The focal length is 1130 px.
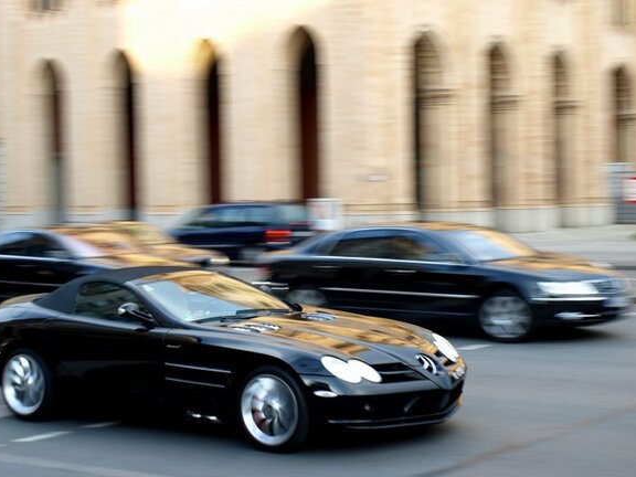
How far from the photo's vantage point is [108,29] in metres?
41.8

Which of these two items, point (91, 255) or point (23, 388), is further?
point (91, 255)

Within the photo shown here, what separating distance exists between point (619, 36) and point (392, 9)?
16.6 metres

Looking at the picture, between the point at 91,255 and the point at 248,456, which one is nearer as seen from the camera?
the point at 248,456

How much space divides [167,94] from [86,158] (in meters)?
4.70

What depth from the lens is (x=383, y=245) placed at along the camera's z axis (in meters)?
15.0

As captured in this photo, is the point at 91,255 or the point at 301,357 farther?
the point at 91,255

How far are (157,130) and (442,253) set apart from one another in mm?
27175

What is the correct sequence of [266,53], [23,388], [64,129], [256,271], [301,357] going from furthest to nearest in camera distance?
[64,129] > [266,53] > [256,271] > [23,388] > [301,357]

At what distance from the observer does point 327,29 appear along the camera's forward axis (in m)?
36.5

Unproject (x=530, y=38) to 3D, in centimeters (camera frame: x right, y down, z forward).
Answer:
(777, -732, 4156)

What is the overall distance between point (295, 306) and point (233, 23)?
30.5 metres

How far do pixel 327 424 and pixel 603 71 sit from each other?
42.2m

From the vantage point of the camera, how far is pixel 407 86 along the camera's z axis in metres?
37.3

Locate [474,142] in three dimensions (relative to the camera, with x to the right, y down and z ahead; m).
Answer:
(5.39, -3.29, 39.19)

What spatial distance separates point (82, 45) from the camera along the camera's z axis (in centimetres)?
4246

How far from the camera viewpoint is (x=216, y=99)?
48859mm

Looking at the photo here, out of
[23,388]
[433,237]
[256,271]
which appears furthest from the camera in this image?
[256,271]

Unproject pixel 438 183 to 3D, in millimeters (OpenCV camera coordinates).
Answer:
(4128, -1866, 38801)

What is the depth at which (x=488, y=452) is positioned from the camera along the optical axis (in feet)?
25.2

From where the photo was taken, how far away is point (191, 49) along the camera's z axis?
131 feet

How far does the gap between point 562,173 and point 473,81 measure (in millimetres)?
7663

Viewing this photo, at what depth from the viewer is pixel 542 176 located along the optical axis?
4188cm
